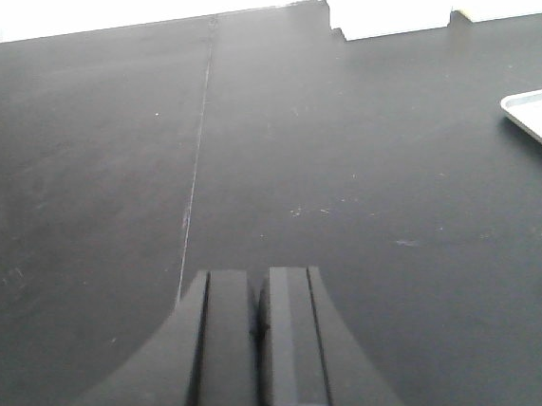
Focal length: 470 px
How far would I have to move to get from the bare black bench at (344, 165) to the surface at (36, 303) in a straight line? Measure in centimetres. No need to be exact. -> Between the bare black bench at (344, 165) and the surface at (36, 303), the distance is 25 cm.
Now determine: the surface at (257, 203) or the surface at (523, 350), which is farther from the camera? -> Of the two, the surface at (257, 203) and the surface at (523, 350), the farther is the surface at (257, 203).
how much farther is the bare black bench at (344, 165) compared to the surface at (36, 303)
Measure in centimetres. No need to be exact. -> The depth gap between the surface at (36, 303) and the farther bare black bench at (344, 165) is 8 cm.
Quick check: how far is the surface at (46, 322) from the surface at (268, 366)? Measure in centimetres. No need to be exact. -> The vector from the surface at (46, 322) to the surface at (268, 366) has a length of 25 cm.
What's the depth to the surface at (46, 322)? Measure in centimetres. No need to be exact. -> The distance from the camera to the surface at (46, 322) is 29 cm.
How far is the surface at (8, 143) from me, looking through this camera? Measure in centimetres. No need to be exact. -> Looking through the camera, the surface at (8, 143) is about 48 cm away.
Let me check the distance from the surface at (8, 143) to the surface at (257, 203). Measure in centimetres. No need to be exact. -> The Euclidean distance from the surface at (8, 143) to the surface at (257, 203) measures 30 cm.
